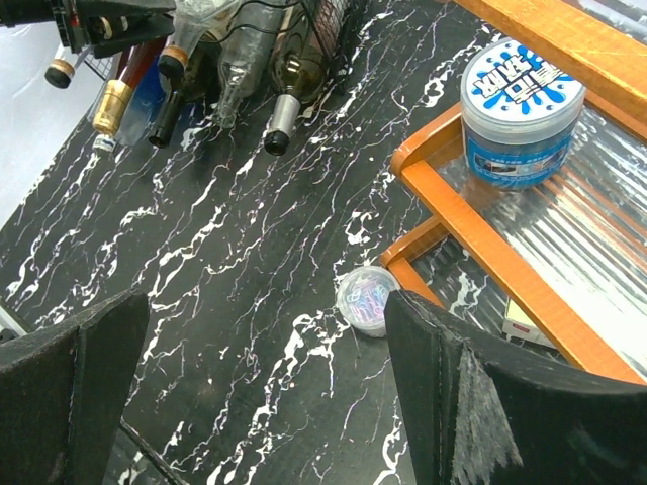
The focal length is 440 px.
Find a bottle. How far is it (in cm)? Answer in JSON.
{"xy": [305, 51], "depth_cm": 52.8}
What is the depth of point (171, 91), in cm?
60.8
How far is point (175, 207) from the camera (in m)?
0.609
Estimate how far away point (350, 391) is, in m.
0.429
